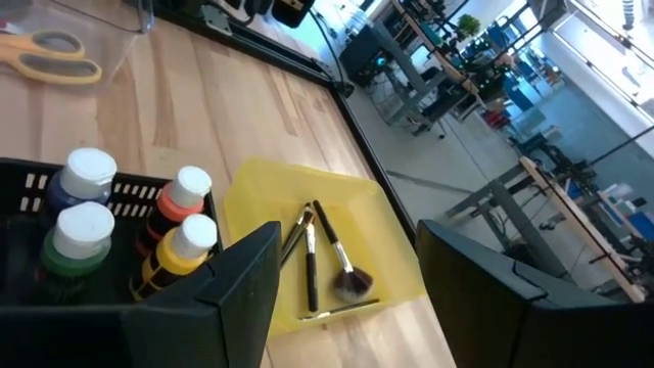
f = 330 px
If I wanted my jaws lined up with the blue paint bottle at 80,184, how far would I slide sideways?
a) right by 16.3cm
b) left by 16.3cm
b) left by 16.3cm
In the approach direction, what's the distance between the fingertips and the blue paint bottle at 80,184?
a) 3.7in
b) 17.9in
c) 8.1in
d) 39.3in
a) 3.7in
